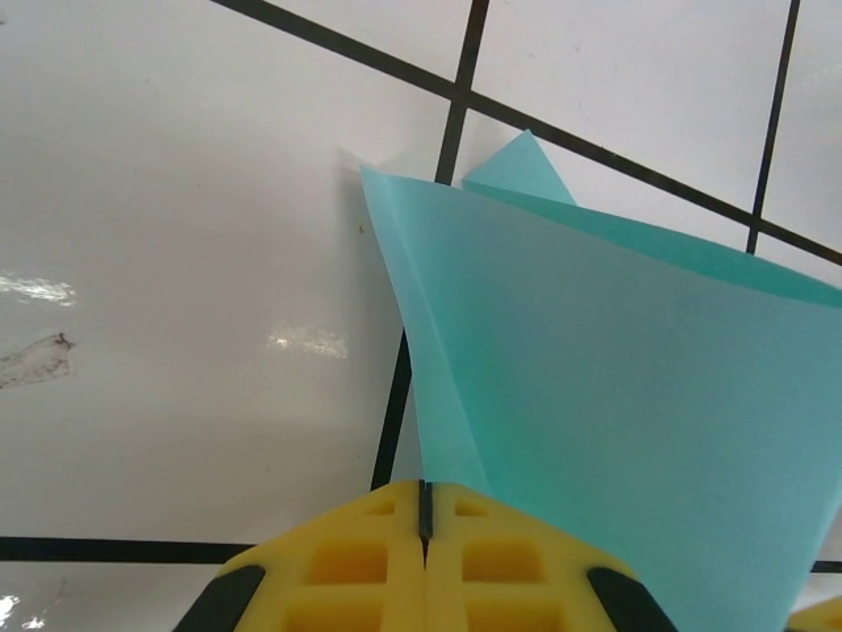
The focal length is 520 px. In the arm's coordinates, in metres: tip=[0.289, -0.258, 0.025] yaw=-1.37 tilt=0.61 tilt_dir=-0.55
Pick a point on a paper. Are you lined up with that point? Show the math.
Paper: pixel (619, 382)
Where the gripper would land, going straight down: (390, 479)
Gap right in the image ≈ 0.060 m
Gap up in the image ≈ 0.017 m
Image right, in the arm's axes = (cos(yaw), sin(yaw)) = (cos(-1.37), sin(-1.37)) = (0.199, -0.980)
Image up, in the arm's axes = (-sin(yaw), cos(yaw)) = (0.980, 0.199)
Move = gap right × image right + gap up × image up = 0.060 × (0.199, -0.980) + 0.017 × (0.980, 0.199) = (0.029, -0.055) m
New position = tip + move = (0.289, -0.258) + (0.029, -0.055) = (0.318, -0.313) m
Length of the move = √(0.029² + (-0.055)²) = 0.062 m
Lined up (within 0.02 m)? 0.062 ≥ 0.02, so no
